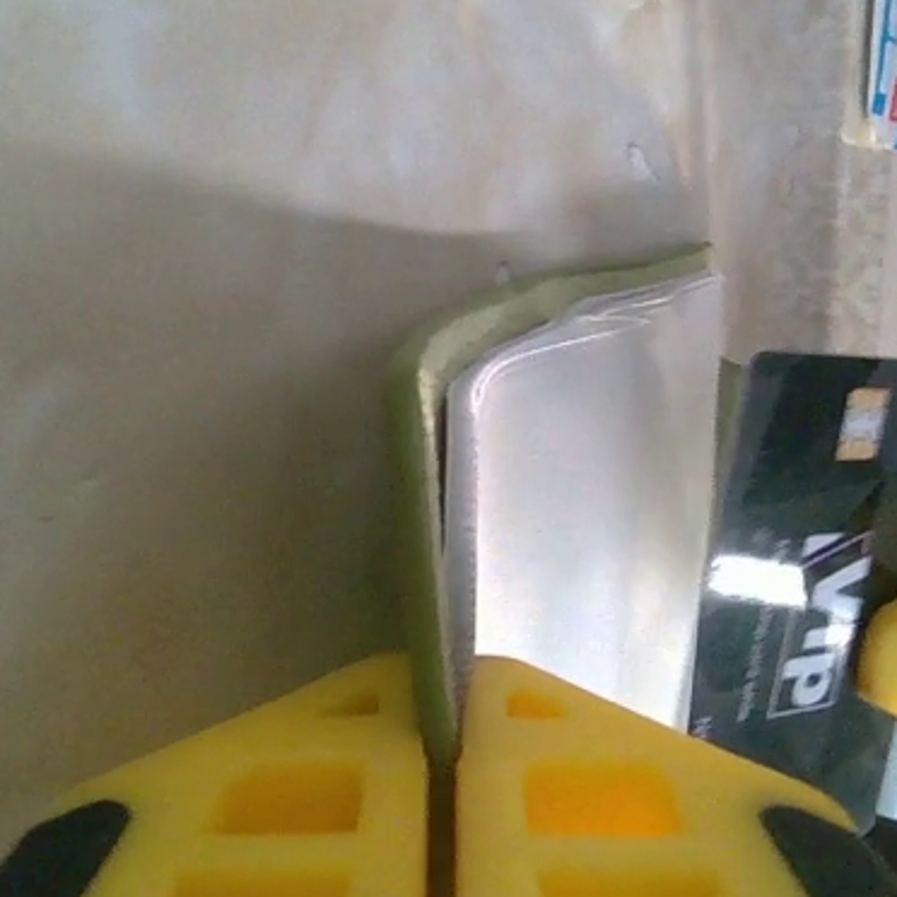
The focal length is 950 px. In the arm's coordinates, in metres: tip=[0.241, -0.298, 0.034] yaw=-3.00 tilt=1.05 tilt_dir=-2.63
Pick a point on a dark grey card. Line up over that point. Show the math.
Dark grey card: at (813, 548)
Spot straight below the gripper: (283, 659)
Offset right in the image ≈ 0.075 m
Offset up in the image ≈ -0.002 m
Image right, in the arm's axes = (cos(yaw), sin(yaw)) = (cos(-3.00), sin(-3.00)) = (-0.990, -0.141)
Image up, in the arm's axes = (-sin(yaw), cos(yaw)) = (0.141, -0.990)
Move = offset right × image right + offset up × image up = 0.075 × (-0.990, -0.141) + (-0.002) × (0.141, -0.990) = (-0.075, -0.009) m
New position = tip + move = (0.241, -0.298) + (-0.075, -0.009) = (0.166, -0.307) m
Distance to move = √((-0.075)² + (-0.009)²) = 0.076 m
Lined up before the move (within 0.02 m)? 0.076 ≥ 0.02, so no
